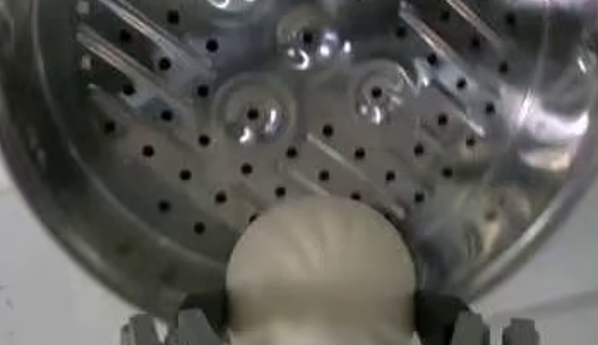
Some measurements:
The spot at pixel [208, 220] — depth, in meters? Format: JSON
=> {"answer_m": 0.338}
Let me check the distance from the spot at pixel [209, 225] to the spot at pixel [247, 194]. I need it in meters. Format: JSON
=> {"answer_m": 0.029}
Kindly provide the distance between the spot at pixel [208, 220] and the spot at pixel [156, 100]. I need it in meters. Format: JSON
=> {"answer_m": 0.077}
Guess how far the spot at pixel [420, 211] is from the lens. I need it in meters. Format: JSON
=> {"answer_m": 0.344}
